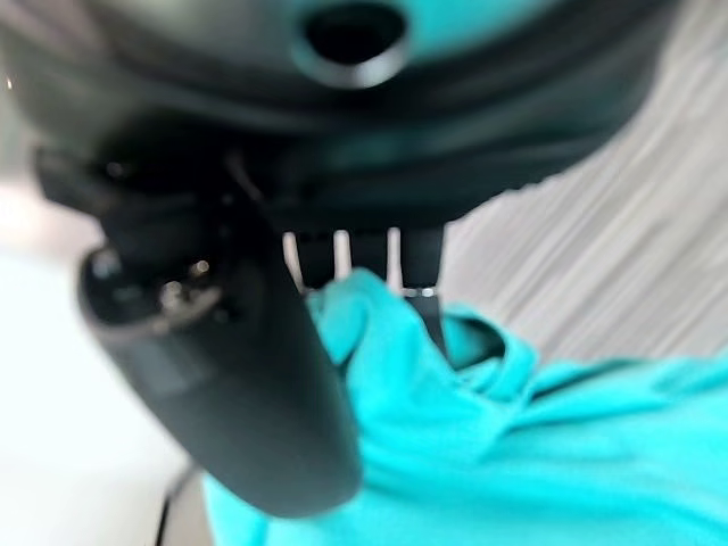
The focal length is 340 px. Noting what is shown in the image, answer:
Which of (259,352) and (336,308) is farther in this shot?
(336,308)

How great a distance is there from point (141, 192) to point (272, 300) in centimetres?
2.6

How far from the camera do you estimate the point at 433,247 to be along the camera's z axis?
0.128 meters

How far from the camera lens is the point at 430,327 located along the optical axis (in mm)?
123

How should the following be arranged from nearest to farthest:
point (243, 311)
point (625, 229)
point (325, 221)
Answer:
1. point (243, 311)
2. point (325, 221)
3. point (625, 229)

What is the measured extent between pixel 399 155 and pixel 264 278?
3.2cm

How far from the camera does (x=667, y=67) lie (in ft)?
2.305

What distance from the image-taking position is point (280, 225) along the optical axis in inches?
3.60

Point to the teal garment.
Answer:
(479, 431)

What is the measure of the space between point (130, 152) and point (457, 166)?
0.180 feet

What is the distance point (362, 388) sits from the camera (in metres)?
0.095

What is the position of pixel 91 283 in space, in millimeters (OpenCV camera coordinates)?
(-41, 0, 54)

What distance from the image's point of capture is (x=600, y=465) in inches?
3.91

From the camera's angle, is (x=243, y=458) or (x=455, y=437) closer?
(x=243, y=458)

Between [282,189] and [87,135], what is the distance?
31 mm

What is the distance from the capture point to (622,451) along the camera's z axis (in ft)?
0.371

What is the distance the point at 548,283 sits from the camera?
73.8 cm

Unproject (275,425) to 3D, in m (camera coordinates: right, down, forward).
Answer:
(-0.016, 0.027, 0.068)
